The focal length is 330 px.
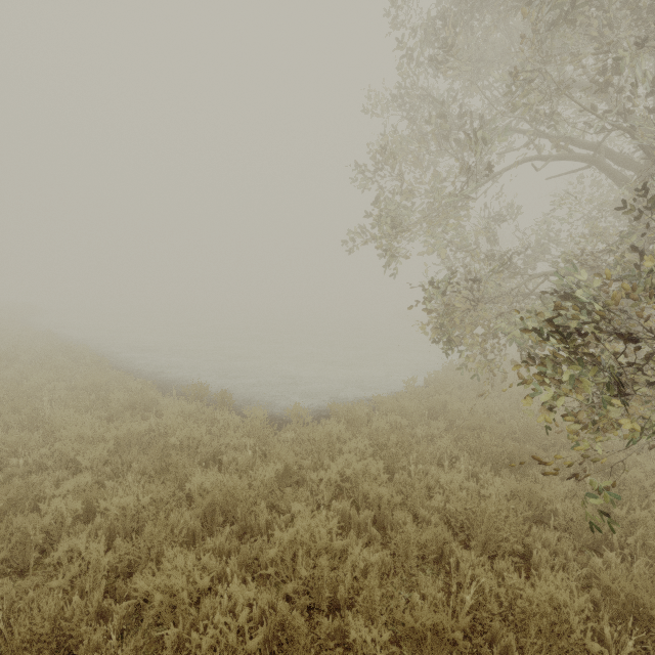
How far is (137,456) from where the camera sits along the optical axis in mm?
5535

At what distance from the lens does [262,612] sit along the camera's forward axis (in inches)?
119

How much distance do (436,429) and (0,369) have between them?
12.4 meters

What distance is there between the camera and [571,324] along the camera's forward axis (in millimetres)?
3775

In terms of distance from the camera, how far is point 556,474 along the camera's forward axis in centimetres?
357

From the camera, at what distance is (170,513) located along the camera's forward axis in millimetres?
4203

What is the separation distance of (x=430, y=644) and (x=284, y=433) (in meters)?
4.58

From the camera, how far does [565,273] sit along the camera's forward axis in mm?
8086

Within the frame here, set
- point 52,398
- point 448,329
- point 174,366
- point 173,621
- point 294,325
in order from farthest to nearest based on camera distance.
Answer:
point 294,325 → point 174,366 → point 52,398 → point 448,329 → point 173,621

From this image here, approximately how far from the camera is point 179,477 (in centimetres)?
493

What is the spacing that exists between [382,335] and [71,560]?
1109 inches

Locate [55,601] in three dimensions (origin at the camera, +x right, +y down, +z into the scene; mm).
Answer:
(-2353, 2371, 2836)

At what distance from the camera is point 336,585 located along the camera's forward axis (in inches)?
130

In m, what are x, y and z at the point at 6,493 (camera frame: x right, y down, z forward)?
(-3.97, 2.06, 4.05)

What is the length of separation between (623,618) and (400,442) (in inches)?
130

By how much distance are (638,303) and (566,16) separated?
15.6 feet

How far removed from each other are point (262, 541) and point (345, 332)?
28.3 metres

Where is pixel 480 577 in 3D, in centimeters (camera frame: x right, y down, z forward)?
(149, 244, 319)

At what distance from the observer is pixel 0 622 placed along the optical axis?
2.90 metres

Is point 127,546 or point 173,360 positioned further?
point 173,360

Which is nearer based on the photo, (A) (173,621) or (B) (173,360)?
(A) (173,621)

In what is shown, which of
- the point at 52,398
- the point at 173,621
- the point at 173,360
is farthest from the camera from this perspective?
the point at 173,360

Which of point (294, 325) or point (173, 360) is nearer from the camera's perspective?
point (173, 360)
